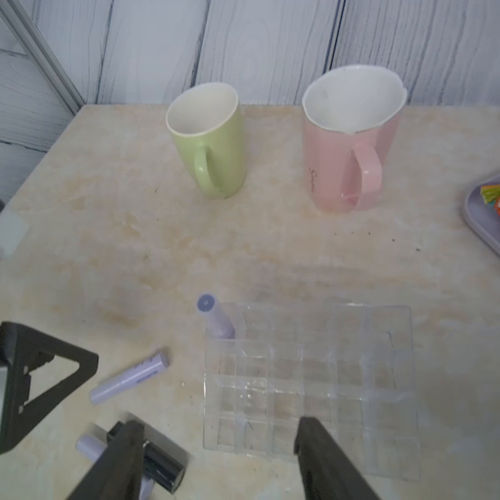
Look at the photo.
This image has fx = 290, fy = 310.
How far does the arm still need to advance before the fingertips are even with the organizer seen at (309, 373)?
The organizer seen at (309, 373) is 12 cm ahead.
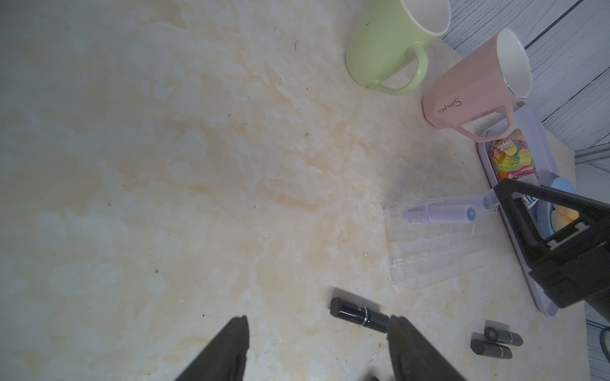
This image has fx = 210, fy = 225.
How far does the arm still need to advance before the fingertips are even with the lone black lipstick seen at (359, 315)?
The lone black lipstick seen at (359, 315) is 9 cm ahead.
